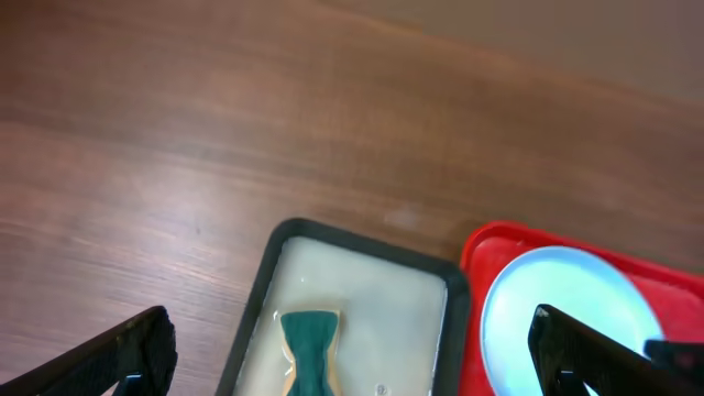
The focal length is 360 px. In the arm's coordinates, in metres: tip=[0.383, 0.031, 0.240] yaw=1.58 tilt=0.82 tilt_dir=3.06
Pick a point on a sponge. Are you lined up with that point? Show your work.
Sponge: at (308, 347)
Where the gripper would land if lowered straight down: (325, 329)
Gap right in the picture ≈ -0.014 m
Gap up in the picture ≈ -0.014 m
Picture right, in the arm's axes = (cos(yaw), sin(yaw)) = (cos(1.58), sin(1.58)) = (-0.009, 1.000)
Picture up, in the arm's axes = (-sin(yaw), cos(yaw)) = (-1.000, -0.009)
Move = gap right × picture right + gap up × picture up = -0.014 × (-0.009, 1.000) + (-0.014) × (-1.000, -0.009) = (0.014, -0.014) m
Target = tip + move = (0.383, 0.031) + (0.014, -0.014) = (0.397, 0.017) m
Distance to move = √(0.014² + (-0.014)²) = 0.01980 m
Lined up (within 0.02 m)? 0.01980 < 0.02, so yes
